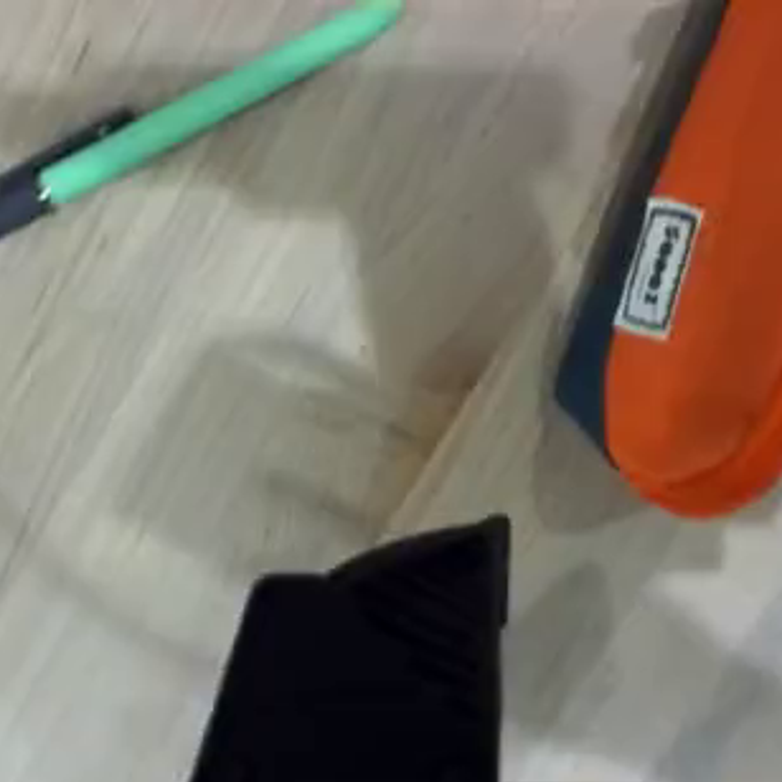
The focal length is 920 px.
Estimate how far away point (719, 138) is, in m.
0.243
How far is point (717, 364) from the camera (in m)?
0.237
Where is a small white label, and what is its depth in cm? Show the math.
Location: (663, 265)
Edge pixels: (638, 332), (676, 203)
Size in pixels = √((676 - 638)² + (332 - 203)²) = 134 px
True size ≈ 3.7 cm
Distance = focal length · true size / size in pixels = 920 · 3.7 / 134 = 25.4 cm
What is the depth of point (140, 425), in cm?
28.5
